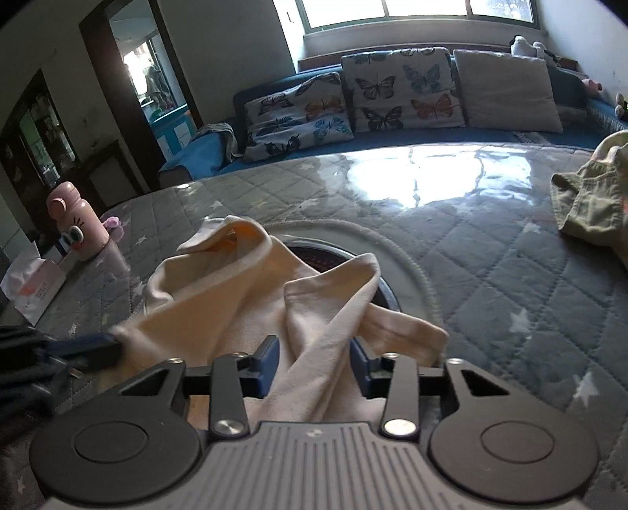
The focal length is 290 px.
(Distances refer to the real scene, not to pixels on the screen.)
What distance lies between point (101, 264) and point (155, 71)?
4.107 meters

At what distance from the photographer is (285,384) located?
15.7 cm

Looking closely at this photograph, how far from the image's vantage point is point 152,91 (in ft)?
9.455

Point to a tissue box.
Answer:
[31,286]

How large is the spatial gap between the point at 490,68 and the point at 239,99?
1.551m

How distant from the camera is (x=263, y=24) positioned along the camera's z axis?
52.89 inches

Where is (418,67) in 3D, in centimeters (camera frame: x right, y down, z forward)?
(55.3, -109.3, 121.1)

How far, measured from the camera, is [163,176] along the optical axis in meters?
1.308

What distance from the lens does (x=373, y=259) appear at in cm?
22.2

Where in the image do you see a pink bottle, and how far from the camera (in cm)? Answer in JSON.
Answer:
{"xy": [77, 228], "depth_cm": 39.5}

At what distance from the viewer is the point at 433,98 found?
4.191 ft

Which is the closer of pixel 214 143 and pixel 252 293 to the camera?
pixel 252 293

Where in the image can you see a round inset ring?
(393, 251)

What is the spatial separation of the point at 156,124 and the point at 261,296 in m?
3.305

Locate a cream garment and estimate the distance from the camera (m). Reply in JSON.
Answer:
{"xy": [220, 298], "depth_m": 0.203}

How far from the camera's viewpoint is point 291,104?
1.486m

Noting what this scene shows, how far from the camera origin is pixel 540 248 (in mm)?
210

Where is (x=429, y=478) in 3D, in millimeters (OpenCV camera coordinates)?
(20, 37, 39)

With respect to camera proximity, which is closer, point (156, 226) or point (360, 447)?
point (360, 447)

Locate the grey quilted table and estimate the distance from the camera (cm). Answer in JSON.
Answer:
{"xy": [510, 283], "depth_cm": 19.7}

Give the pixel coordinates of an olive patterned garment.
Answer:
(589, 204)

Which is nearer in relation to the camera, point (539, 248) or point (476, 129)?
point (539, 248)

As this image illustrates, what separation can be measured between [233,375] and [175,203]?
1.629 ft
